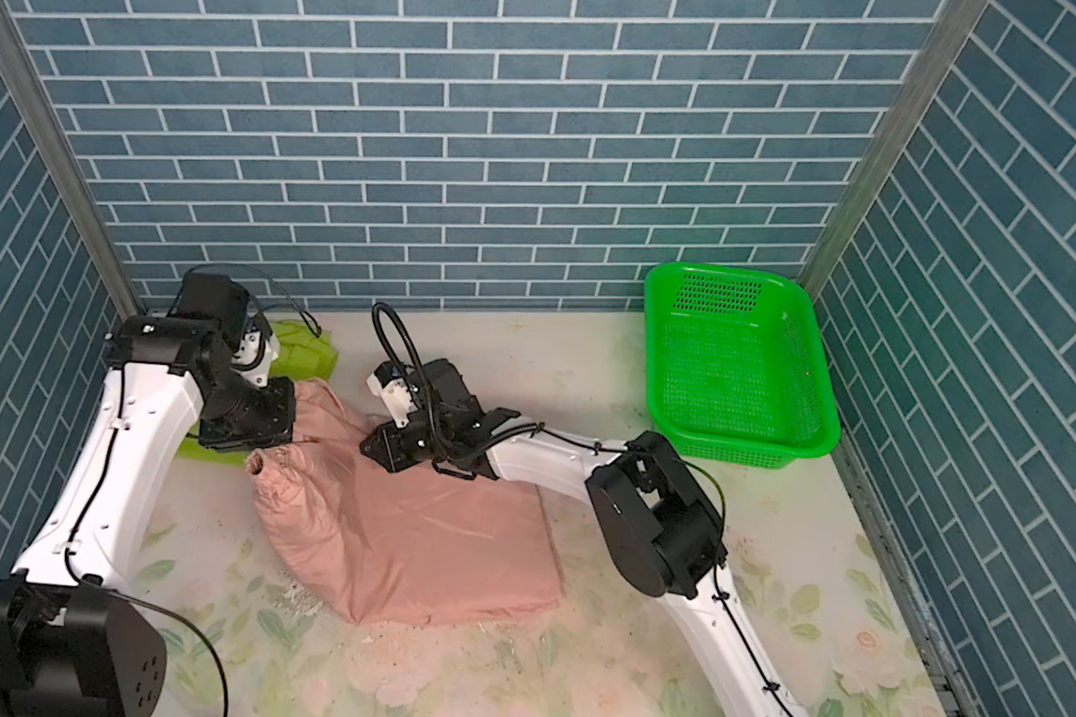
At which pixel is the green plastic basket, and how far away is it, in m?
(738, 360), 1.182 m
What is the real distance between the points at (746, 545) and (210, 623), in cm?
72.7
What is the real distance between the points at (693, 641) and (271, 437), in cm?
46.0
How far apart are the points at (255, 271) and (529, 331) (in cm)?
49.5
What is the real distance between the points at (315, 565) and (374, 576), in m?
0.110
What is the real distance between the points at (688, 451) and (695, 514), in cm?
39.9
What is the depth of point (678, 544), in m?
0.624
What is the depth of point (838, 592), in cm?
91.4
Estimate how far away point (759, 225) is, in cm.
114.2
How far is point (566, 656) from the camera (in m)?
0.863
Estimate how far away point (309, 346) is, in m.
1.152
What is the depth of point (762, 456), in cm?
99.4
